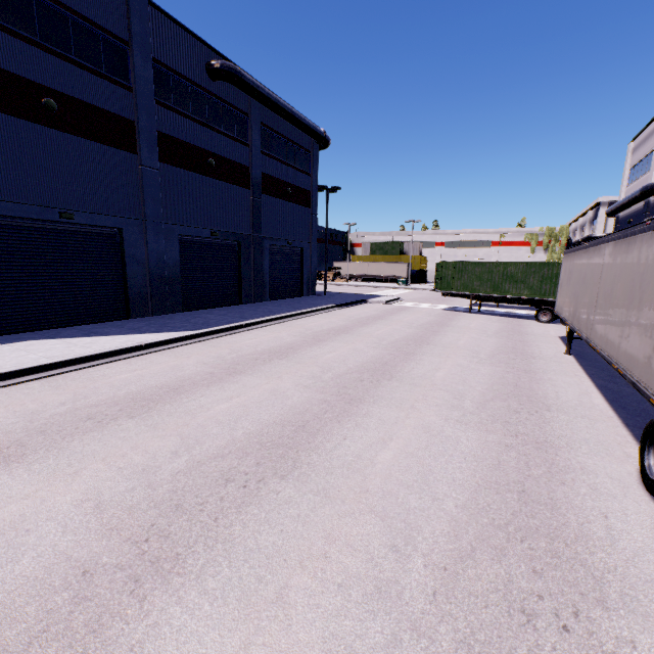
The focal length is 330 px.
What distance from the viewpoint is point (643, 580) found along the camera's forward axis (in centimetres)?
338

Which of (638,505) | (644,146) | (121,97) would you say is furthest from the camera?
(644,146)

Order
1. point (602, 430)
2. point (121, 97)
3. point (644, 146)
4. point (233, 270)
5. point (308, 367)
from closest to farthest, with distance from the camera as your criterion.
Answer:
1. point (602, 430)
2. point (308, 367)
3. point (121, 97)
4. point (233, 270)
5. point (644, 146)

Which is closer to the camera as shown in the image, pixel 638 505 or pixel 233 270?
pixel 638 505

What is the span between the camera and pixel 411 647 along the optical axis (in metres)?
2.74

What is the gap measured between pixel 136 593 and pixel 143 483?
176cm

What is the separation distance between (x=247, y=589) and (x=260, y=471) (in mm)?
1860

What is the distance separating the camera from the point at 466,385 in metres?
8.89

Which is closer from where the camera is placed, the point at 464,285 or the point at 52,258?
the point at 52,258

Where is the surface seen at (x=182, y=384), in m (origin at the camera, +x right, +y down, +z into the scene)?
(-3.74, 1.50, 8.47)

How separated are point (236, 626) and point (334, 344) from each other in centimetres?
1050

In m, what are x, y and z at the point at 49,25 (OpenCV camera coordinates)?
(-10.69, -11.64, 12.60)

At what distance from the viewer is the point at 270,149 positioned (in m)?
24.3

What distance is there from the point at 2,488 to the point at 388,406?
21.6 feet

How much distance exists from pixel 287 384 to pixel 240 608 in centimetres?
574

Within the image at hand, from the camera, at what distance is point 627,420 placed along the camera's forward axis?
7039mm

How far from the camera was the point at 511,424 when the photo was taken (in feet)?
22.1

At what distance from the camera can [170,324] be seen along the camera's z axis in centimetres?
1516

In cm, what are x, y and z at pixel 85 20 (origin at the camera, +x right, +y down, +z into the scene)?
(-995, -1261, 1347)

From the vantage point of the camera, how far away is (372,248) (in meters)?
67.0

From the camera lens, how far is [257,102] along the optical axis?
22.2 metres

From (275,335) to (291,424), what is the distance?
836 cm

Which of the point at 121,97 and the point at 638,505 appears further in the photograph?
the point at 121,97
